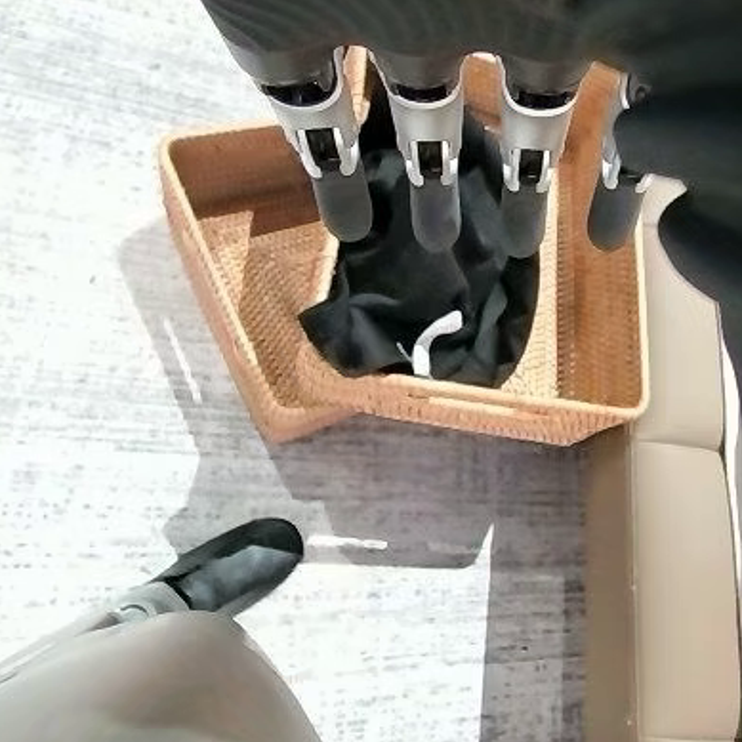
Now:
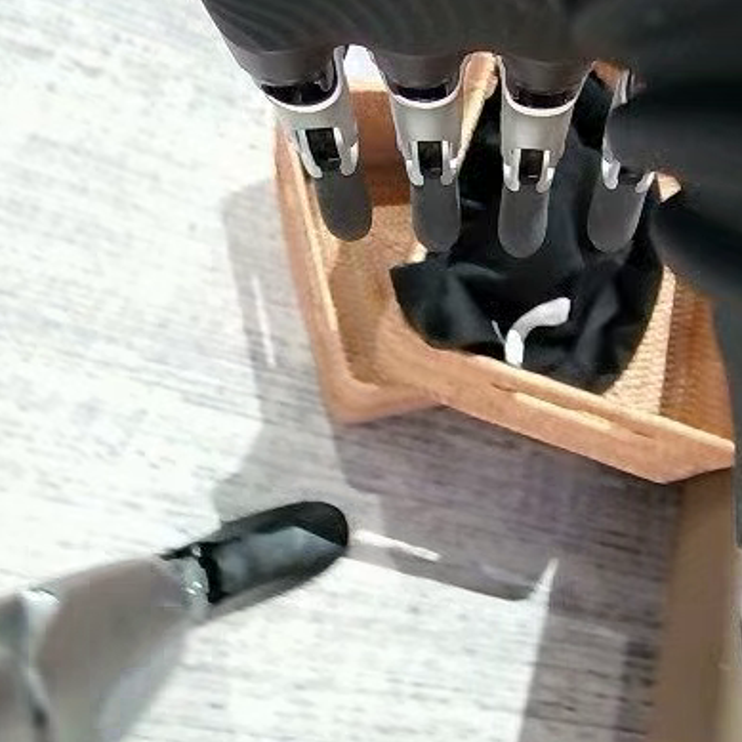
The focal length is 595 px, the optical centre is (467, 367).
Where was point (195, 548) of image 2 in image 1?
[161, 583]
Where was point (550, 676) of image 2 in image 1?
[503, 624]
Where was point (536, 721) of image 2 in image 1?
[497, 665]
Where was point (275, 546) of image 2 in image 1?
[235, 566]
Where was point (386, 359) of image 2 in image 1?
[308, 386]
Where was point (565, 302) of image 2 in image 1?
[457, 313]
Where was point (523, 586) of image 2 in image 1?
[467, 554]
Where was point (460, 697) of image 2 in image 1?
[427, 660]
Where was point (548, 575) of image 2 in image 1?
[487, 539]
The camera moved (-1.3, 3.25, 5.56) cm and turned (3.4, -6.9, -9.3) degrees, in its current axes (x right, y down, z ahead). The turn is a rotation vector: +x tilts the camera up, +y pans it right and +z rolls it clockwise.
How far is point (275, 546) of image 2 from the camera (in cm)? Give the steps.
Match in image 1: (235, 566)
Lens distortion: small
Without the rotation = (235, 566) rotated by (-3.4, 6.9, 9.3) degrees = (280, 563)
Parallax in y = 563 - 546 = 17 px
Pixels from centre = 563 - 367 = 196 px
Depth = (focal length * move down - pixels from centre * move ahead) / parallax = (595 * 3.25 - 196 * 5.56) / 17 = (1933.75 - 1089.76) / 17 = 843.99 / 17 = 49.6 cm
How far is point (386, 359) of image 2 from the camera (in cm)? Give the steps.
Match in image 1: (308, 386)
Lens distortion: small
Without the rotation = (308, 386) rotated by (-3.4, 6.9, 9.3) degrees = (378, 401)
Parallax in y = 401 - 359 = 42 px
Pixels from centre = 401 - 367 = 34 px
Depth = (focal length * move down - pixels from centre * move ahead) / parallax = (595 * 3.25 - 34 * 5.56) / 42 = (1933.75 - 189.04) / 42 = 1744.71 / 42 = 41.5 cm
